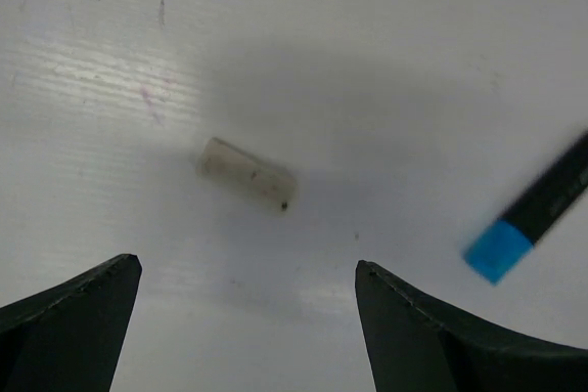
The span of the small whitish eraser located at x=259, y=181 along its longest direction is 5.5 centimeters.
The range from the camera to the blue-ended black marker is 23.2 centimeters.
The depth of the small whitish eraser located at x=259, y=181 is 21.9 centimeters.
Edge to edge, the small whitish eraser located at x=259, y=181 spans 2.3 centimeters.
